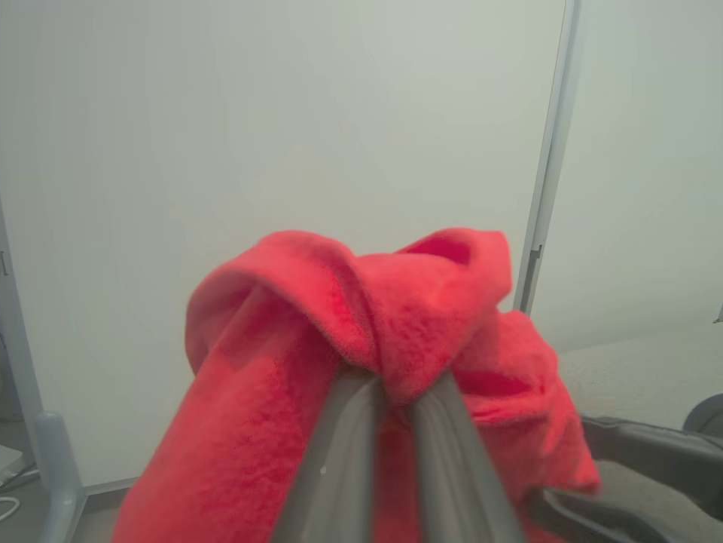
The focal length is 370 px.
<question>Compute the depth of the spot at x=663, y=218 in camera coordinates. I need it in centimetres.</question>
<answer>Roughly 101.9 centimetres.</answer>
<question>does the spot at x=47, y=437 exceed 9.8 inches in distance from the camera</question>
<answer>Yep.</answer>
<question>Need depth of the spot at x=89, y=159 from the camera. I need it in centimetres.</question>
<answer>About 55.1 centimetres from the camera.</answer>
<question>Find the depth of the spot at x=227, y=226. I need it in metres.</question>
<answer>Estimated at 0.637 metres.</answer>
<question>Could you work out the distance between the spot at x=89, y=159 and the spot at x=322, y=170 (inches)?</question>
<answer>Roughly 13.3 inches.</answer>
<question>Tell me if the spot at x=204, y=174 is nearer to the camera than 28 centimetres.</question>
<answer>Nope.</answer>
